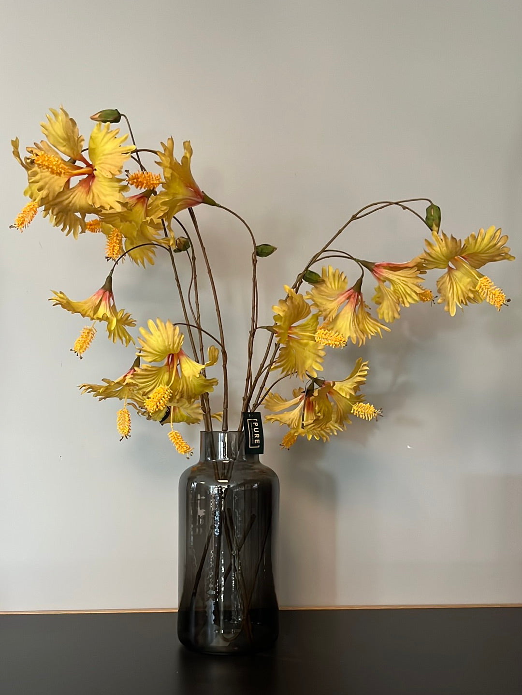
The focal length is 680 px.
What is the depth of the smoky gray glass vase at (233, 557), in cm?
91.3
